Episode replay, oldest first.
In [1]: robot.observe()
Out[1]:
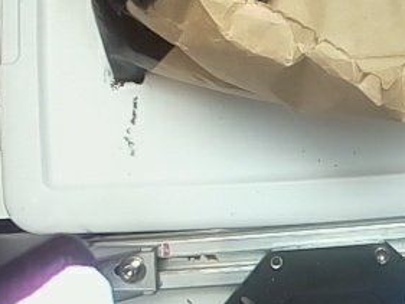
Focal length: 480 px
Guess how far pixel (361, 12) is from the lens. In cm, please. 28
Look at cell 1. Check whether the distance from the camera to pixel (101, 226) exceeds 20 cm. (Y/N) Y
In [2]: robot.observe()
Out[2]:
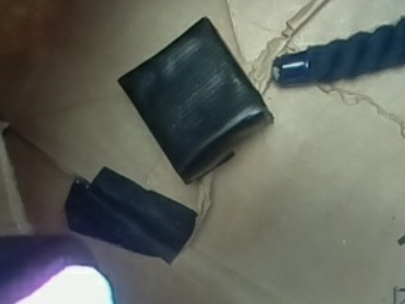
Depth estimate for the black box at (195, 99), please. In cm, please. 17
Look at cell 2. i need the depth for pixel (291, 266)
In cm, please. 20
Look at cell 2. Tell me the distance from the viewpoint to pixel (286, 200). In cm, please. 20
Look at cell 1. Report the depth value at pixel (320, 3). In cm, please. 28
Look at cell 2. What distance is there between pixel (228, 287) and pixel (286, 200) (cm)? 4
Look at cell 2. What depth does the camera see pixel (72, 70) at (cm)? 21
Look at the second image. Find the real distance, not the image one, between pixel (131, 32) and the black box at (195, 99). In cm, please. 5
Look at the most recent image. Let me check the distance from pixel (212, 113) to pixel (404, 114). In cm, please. 8
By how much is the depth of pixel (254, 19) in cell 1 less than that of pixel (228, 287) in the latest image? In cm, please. 4
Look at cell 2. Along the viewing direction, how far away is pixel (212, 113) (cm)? 17
